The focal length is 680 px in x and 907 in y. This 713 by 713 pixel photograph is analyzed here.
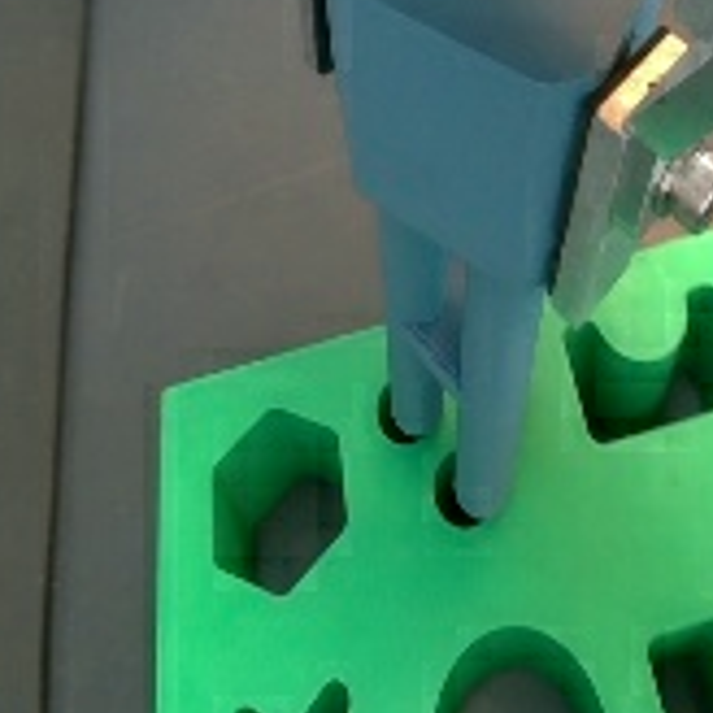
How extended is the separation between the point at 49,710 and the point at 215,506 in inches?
3.99

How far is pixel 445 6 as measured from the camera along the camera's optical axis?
0.116 m

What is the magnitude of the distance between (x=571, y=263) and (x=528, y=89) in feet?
0.098

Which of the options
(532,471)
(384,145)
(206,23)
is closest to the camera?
(384,145)

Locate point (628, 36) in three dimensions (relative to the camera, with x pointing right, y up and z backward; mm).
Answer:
(47, 42, -112)

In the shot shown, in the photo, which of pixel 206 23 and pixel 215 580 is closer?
pixel 215 580

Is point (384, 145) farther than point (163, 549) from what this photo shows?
No

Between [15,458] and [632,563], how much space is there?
25.9 cm

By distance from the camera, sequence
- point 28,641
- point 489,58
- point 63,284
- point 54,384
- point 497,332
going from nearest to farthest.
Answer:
point 489,58 < point 497,332 < point 28,641 < point 54,384 < point 63,284

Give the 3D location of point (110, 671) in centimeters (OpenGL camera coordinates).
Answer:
(-9.9, -9.5, -29.1)

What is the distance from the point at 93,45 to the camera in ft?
1.465

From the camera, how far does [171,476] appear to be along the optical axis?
262 millimetres

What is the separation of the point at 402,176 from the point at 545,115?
36 mm

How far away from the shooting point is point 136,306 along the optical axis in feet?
1.179

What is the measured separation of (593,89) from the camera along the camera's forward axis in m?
0.109

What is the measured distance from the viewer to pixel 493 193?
0.128m

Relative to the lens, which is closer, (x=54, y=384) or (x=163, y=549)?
(x=163, y=549)

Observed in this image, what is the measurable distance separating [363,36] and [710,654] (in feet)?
0.648

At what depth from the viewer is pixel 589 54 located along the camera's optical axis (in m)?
0.109

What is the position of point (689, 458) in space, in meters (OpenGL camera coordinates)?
(0.114, -0.027, -0.228)

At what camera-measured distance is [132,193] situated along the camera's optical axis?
390 millimetres

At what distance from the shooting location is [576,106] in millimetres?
111

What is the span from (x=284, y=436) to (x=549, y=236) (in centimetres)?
16.7
